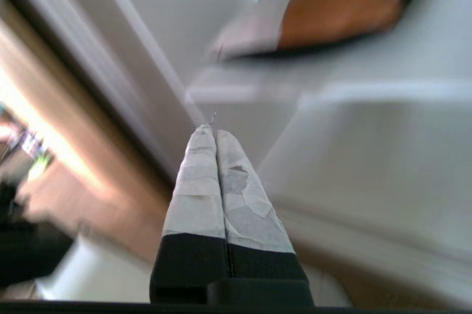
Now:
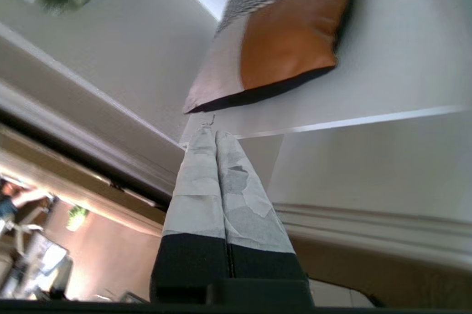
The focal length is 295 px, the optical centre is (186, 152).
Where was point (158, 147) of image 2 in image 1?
[163, 89]
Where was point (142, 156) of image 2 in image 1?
[145, 90]
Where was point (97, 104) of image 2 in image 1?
[119, 15]
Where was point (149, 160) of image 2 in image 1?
[150, 98]
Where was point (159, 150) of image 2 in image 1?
[163, 93]
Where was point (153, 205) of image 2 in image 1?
[135, 152]
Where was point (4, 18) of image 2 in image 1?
out of view
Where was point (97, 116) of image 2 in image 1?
[115, 27]
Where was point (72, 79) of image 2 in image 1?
out of view
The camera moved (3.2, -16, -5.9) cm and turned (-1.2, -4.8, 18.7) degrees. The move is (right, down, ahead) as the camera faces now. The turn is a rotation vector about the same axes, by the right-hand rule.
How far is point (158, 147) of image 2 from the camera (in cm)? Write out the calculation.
Same point in image 1: (163, 89)
Lens distortion: small
With the camera's turn undone = (163, 89) rotated by (1.2, 4.8, -18.7) degrees = (167, 90)
Disparity in y = 90 - 147 = -57 px
Pixels from centre = 90 - 152 = -62 px
Depth = (focal length * move down - pixels from centre * move ahead) / disparity = (295 * (-16) - (-62) * (-5.9)) / (-57) = (-4720 - 365.8) / (-57) = -5085.8 / (-57) = 89.2 cm
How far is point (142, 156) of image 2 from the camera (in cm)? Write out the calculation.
Same point in image 1: (145, 90)
Lens distortion: small
With the camera's turn undone = (145, 90) rotated by (1.2, 4.8, -18.7) degrees = (151, 97)
Disparity in y = 97 - 156 = -59 px
Pixels from centre = 97 - 152 = -55 px
Depth = (focal length * move down - pixels from centre * move ahead) / disparity = (295 * (-16) - (-55) * (-5.9)) / (-59) = (-4720 - 324.5) / (-59) = -5044.5 / (-59) = 85.5 cm
